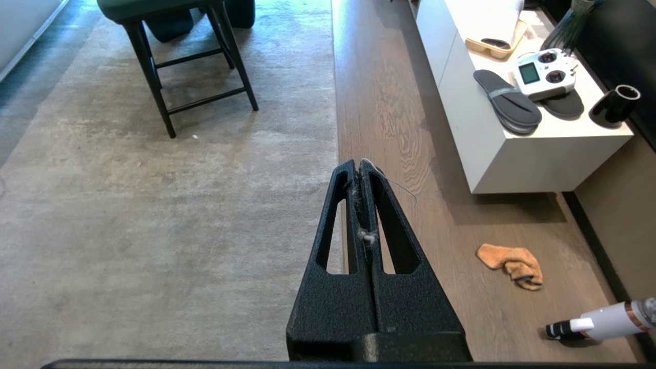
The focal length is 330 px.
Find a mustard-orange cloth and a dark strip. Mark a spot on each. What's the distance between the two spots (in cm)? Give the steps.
Mustard-orange cloth: at (513, 258), depth ≈ 112.9 cm
Dark strip: at (228, 94), depth ≈ 147.9 cm
Offset in the image plane ≈ 126.7 cm
Depth offset = 147.9 − 112.9 = 35.0 cm
Distance = √(offset in the image plane² + depth offset²) = √(126.7² + 35.0²) = 131.4 cm
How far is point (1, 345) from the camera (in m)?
1.021
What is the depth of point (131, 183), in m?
1.365
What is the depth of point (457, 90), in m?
1.310
